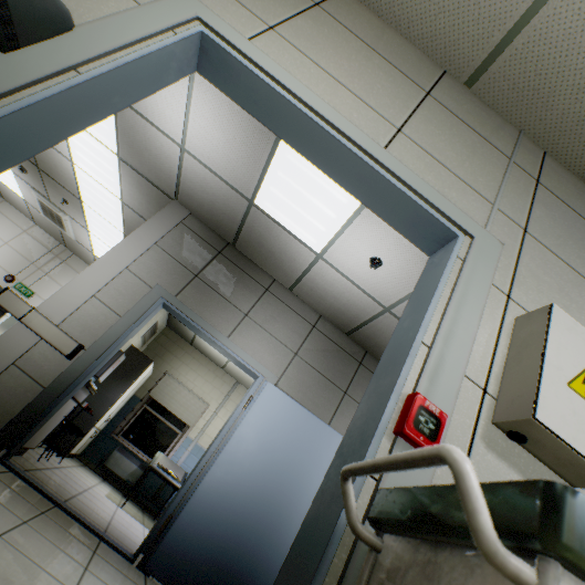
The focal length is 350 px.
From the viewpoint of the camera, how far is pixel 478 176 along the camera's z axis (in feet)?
6.09

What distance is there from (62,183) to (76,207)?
1.80 ft

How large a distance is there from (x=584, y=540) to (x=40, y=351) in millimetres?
4302

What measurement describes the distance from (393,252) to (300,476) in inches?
101

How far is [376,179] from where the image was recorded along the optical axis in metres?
1.61

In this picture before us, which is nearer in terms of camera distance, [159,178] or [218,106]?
[218,106]

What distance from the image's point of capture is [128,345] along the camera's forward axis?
23.4 feet

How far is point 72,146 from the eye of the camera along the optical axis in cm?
527

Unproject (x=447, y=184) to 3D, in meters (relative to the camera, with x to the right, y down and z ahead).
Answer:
(0.75, -0.53, 1.72)

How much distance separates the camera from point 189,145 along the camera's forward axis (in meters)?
3.92

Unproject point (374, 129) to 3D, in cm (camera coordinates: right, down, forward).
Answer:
(39, -78, 169)

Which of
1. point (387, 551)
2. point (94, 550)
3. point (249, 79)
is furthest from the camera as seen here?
point (94, 550)

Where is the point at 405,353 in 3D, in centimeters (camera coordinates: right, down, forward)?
(40, 21, 126)

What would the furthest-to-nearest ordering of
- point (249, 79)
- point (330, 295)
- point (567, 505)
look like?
point (330, 295)
point (249, 79)
point (567, 505)

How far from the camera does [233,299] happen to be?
458 centimetres

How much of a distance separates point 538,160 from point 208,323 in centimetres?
351

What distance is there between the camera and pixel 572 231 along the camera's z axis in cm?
197

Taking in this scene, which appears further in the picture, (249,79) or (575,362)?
(249,79)

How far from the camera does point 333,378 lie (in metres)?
4.64

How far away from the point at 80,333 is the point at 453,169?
12.5 feet

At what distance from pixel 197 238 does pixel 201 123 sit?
5.15 ft

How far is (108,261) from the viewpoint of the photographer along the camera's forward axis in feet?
13.7

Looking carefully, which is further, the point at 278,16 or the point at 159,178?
the point at 159,178
